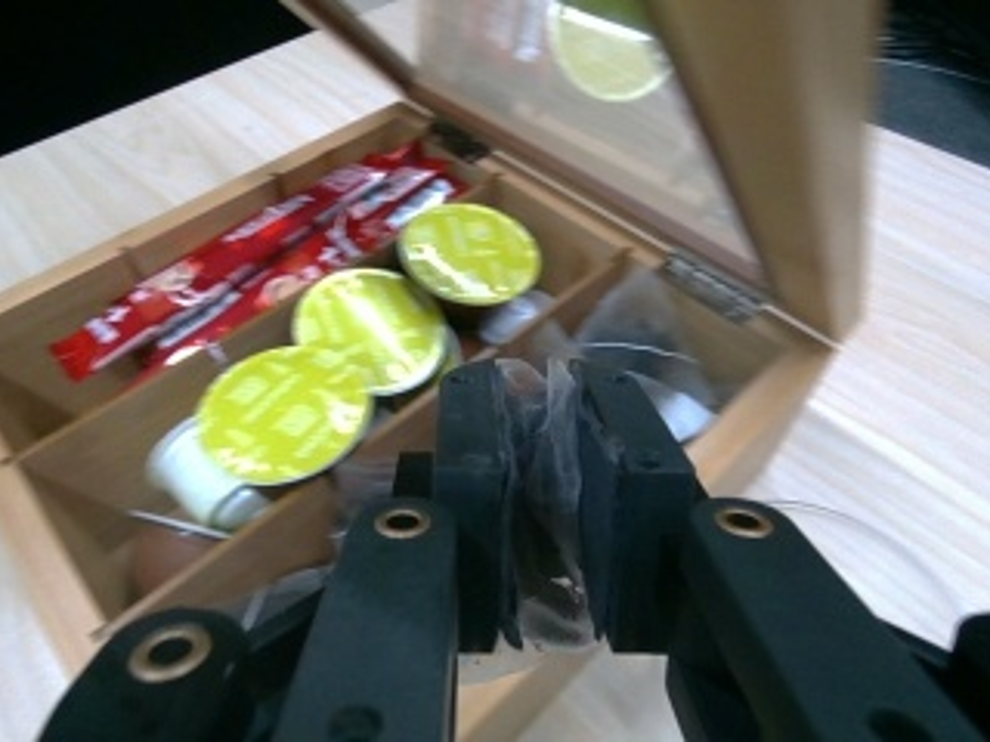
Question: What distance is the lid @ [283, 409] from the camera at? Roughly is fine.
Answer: About 20 cm.

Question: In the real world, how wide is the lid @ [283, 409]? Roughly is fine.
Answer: About 5 cm.

